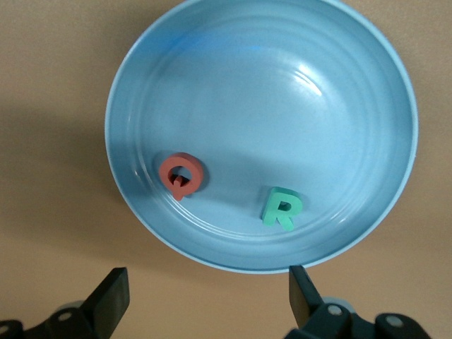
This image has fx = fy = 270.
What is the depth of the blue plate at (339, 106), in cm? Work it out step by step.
True span ≈ 19.2 cm
Opposite edges: (105, 137), (417, 137)
Span in the image = 417 − 105 = 312 px
Depth = focal length × true span / span in the image = 270 × 19.2 / 312 = 16.6 cm
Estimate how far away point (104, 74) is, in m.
0.188
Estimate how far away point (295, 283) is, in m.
0.133
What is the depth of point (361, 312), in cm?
26.1
